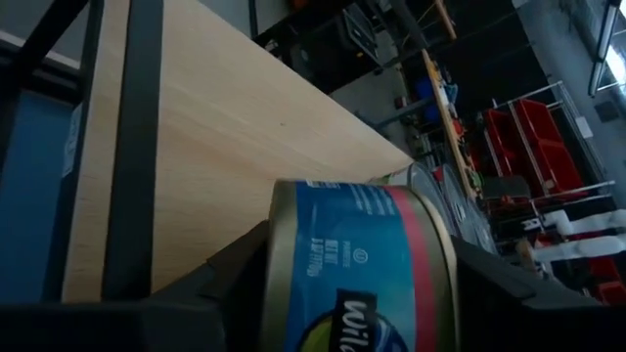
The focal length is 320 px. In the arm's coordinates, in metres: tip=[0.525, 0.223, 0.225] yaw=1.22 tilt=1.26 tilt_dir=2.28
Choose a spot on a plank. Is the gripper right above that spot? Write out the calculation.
Plank: at (216, 127)
Where the gripper would land: (235, 265)
Error right in the picture ≈ -0.026 m
Error up in the picture ≈ 0.059 m
Picture right, in the arm's axes = (cos(yaw), sin(yaw)) = (cos(1.22), sin(1.22)) = (0.344, 0.939)
Picture up, in the arm's axes = (-sin(yaw), cos(yaw)) = (-0.939, 0.344)
Move = error right · picture right + error up · picture up = -0.026 · (0.344, 0.939) + 0.059 · (-0.939, 0.344) = (-0.064, -0.004) m
New position = tip + move = (0.525, 0.223) + (-0.064, -0.004) = (0.461, 0.219) m
Length of the move = √((-0.064)² + (-0.004)²) = 0.064 m
Lined up (within 0.02 m)? 0.064 ≥ 0.02, so no
